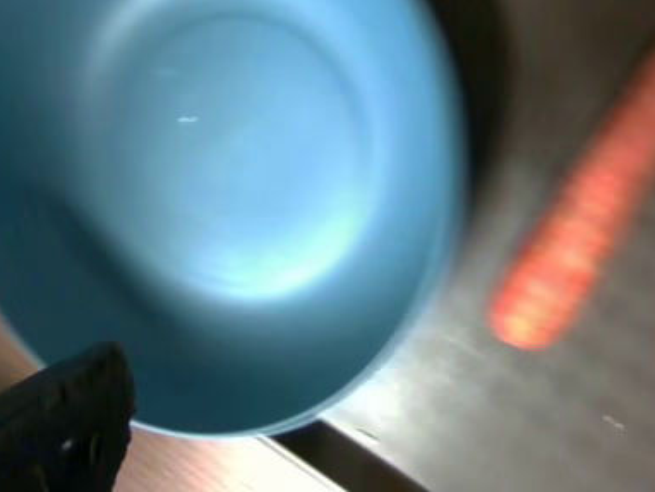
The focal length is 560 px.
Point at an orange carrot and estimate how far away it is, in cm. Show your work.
Location: (552, 276)
Edges: (585, 155), (645, 192)
Apparent size = √((645 - 585)² + (192 - 155)²) = 70 px
Real size ≈ 2.3 cm
Depth = focal length · real size / apparent size = 560 · 2.3 / 70 = 18.4 cm
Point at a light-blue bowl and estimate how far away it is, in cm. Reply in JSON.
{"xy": [201, 158], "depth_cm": 24.1}
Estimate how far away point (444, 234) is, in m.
0.172
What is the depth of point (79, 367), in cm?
8.1
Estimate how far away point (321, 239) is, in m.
0.232
